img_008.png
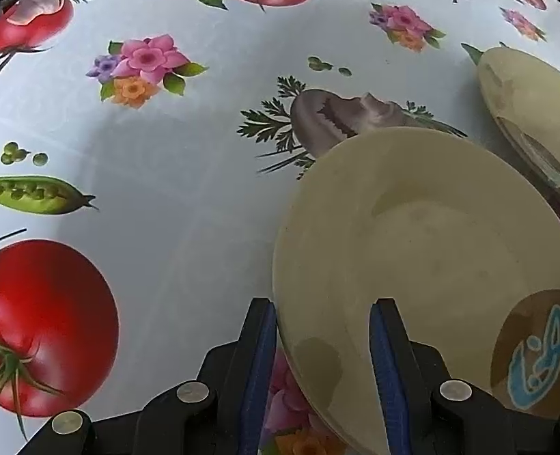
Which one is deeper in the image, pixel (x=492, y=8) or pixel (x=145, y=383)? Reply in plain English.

Probably pixel (x=492, y=8).

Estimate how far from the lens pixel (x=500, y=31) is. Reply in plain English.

30.3 centimetres, roughly.

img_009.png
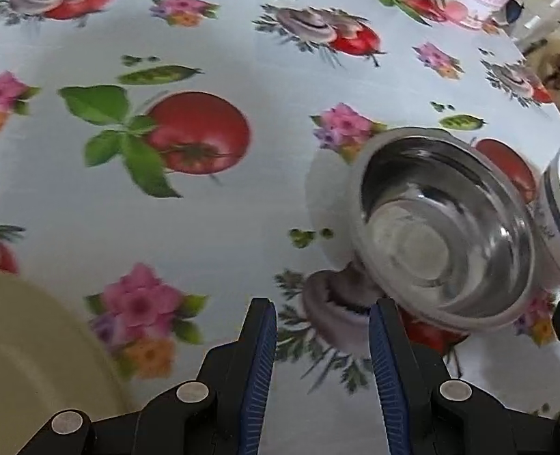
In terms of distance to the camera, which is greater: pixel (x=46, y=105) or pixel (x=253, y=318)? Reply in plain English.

Pixel (x=46, y=105), by depth.

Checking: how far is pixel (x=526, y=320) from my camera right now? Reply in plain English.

24.0 centimetres, roughly.

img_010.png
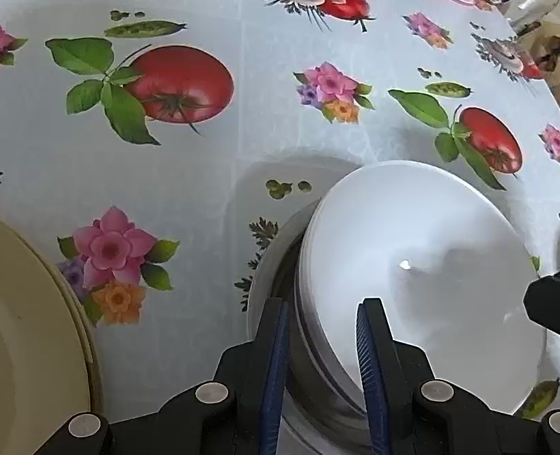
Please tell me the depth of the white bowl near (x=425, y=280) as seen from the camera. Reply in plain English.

It's 17.7 centimetres away.

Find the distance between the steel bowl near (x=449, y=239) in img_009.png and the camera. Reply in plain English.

I'd say 25.6 centimetres.

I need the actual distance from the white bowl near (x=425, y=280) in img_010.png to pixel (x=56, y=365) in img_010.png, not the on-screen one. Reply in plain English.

The distance is about 15.5 centimetres.

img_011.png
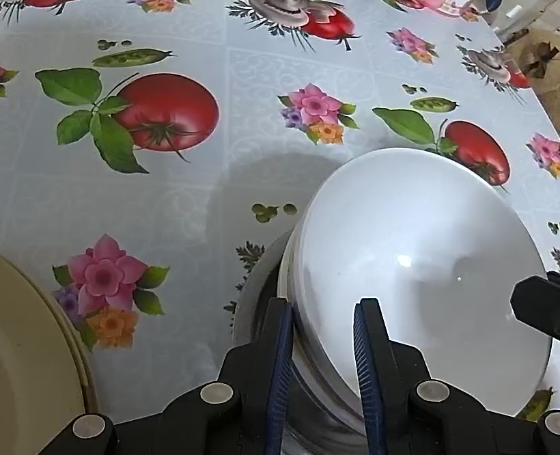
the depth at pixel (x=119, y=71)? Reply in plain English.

Around 25.6 centimetres.

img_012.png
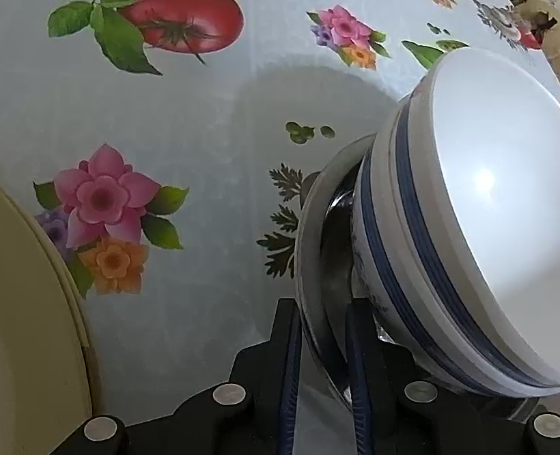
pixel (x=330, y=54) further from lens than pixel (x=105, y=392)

Yes

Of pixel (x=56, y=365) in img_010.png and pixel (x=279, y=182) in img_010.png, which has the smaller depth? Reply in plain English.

Pixel (x=56, y=365) in img_010.png is nearer the lens.

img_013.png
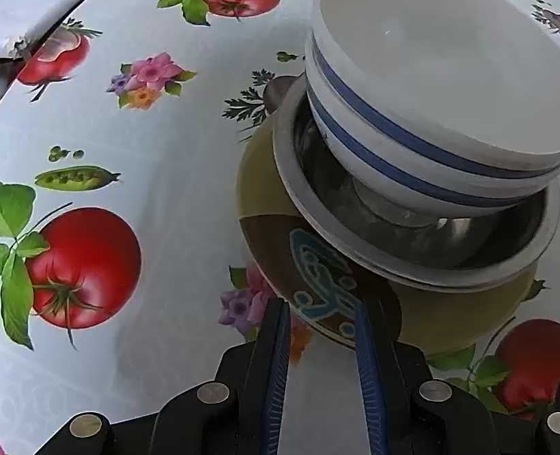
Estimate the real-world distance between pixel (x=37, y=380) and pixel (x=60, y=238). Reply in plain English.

It comes to 7.6 centimetres.

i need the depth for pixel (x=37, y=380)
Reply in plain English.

I'd say 16.7 centimetres.

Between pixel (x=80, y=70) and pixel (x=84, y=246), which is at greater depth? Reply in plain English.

Pixel (x=80, y=70) lies farther out.

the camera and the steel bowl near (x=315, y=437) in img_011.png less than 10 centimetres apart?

No

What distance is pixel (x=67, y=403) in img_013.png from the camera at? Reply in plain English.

About 16.4 centimetres.

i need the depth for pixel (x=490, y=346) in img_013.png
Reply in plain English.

Roughly 18.4 centimetres.

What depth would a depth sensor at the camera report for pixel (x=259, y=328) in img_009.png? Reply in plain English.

I'd say 10.6 centimetres.

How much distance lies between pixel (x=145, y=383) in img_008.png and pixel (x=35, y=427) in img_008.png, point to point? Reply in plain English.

It comes to 4.5 centimetres.

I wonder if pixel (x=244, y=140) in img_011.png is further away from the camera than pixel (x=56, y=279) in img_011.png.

Yes

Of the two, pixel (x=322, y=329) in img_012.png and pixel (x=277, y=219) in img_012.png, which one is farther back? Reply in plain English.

Pixel (x=277, y=219) in img_012.png sits farther back.

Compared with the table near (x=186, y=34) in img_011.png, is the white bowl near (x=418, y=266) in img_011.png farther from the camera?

No

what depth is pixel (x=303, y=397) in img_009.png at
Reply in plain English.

Its depth is about 19.0 centimetres.

